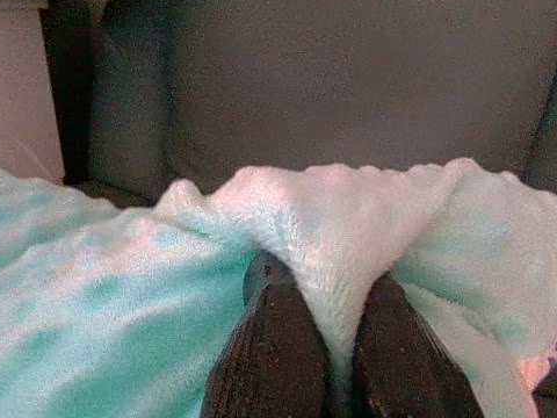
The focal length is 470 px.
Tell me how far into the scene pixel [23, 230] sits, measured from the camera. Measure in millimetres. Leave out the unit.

164

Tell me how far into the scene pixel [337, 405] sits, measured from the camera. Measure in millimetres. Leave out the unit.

70

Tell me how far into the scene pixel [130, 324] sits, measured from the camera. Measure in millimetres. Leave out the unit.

94

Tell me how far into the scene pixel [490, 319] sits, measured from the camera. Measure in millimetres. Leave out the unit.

113

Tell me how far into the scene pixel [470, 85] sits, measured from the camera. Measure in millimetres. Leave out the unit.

538

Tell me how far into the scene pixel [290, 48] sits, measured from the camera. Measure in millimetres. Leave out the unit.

537

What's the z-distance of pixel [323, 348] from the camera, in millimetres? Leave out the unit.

69

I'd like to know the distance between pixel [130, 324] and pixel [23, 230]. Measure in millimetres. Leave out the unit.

93

